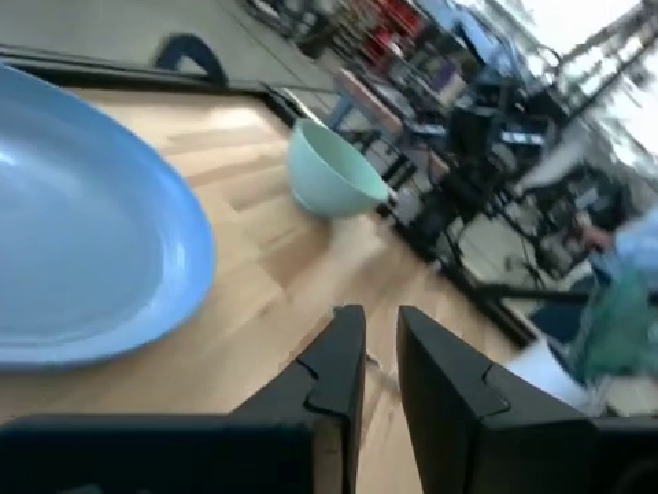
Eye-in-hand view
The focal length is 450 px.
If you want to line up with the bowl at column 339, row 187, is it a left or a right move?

Left.

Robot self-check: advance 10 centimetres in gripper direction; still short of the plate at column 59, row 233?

Yes.

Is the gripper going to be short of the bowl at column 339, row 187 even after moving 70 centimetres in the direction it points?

No.

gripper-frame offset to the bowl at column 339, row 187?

Left: 2.2 centimetres / down: 5.3 centimetres / forward: 42.5 centimetres.

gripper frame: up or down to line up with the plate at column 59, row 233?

Down.

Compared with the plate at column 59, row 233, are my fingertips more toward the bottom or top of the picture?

Bottom.

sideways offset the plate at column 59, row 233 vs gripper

Left: 20.1 centimetres.

